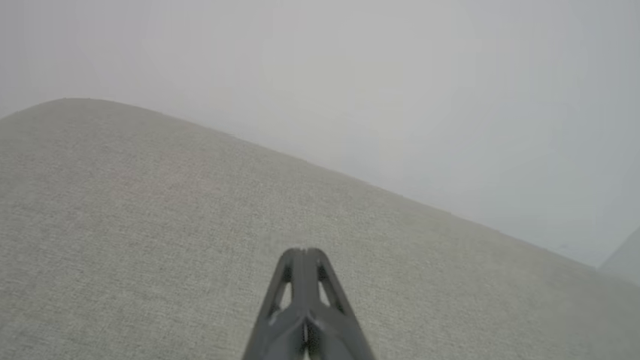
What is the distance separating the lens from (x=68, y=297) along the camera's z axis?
204 mm

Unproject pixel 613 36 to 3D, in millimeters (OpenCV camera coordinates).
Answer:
(413, -203, 531)

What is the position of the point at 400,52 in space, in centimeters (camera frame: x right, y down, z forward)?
(11.6, -18.5, 54.9)

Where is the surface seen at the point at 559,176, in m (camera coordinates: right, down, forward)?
(0.407, -0.005, 0.639)

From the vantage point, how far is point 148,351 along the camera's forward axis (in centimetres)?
19.4

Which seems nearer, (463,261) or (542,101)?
(463,261)

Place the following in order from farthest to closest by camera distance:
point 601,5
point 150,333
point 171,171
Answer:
point 601,5
point 171,171
point 150,333

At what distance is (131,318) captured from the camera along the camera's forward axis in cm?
20.6

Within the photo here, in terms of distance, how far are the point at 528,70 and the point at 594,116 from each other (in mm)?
143

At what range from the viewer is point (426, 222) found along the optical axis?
1.402ft

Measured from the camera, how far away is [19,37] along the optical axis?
0.506 meters

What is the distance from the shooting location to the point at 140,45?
1.734ft

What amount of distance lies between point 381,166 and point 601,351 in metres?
0.385

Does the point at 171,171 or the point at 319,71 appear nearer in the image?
the point at 171,171

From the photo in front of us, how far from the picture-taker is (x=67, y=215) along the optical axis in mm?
258

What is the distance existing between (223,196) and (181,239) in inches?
2.93

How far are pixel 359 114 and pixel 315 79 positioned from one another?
88 millimetres

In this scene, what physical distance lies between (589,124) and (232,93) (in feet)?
1.852

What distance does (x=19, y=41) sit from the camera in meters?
0.509

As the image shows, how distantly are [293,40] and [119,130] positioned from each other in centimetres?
27.1

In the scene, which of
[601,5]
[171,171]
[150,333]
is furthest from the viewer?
[601,5]

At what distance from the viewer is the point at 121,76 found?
545 mm

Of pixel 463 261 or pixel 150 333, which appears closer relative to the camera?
pixel 150 333
